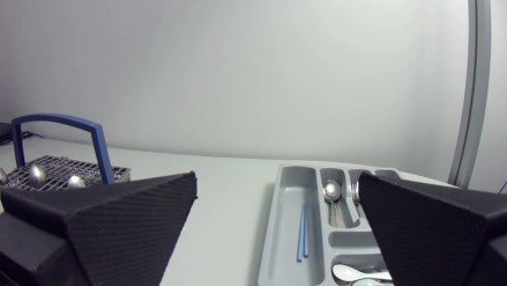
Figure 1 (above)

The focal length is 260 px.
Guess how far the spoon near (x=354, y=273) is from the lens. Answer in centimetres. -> approximately 31.4 centimeters
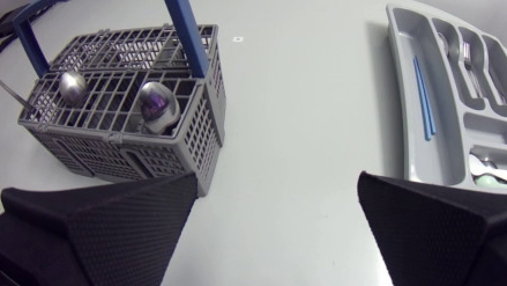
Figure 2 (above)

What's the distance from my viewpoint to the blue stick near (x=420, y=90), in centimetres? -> approximately 34.2 centimeters
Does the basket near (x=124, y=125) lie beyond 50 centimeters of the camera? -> no
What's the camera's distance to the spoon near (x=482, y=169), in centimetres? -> approximately 24.9 centimeters
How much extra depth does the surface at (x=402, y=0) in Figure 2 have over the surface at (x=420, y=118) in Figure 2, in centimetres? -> approximately 19.3 centimeters
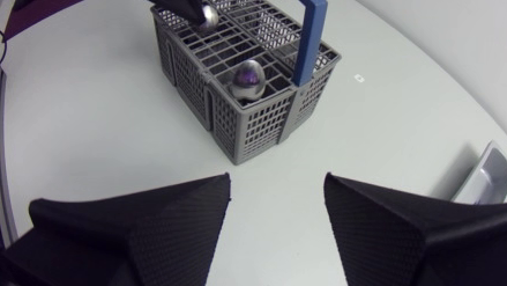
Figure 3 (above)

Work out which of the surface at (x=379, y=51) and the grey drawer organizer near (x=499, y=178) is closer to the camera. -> the grey drawer organizer near (x=499, y=178)
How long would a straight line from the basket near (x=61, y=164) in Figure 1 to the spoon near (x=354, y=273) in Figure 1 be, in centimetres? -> approximately 49.4 centimeters
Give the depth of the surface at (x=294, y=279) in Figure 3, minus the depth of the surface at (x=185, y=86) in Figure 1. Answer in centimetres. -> -50.0 centimeters
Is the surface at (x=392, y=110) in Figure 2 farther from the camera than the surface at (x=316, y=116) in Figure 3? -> no
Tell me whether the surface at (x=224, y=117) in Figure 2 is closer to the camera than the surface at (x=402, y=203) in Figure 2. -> no
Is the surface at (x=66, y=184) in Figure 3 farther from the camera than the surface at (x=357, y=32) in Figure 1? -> no
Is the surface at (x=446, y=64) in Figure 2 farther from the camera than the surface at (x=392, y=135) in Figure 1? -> no
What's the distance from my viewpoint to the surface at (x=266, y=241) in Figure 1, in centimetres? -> approximately 36.3 centimeters
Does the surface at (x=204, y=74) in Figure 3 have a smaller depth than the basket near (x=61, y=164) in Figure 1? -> yes
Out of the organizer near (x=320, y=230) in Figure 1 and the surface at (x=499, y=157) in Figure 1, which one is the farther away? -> the surface at (x=499, y=157) in Figure 1
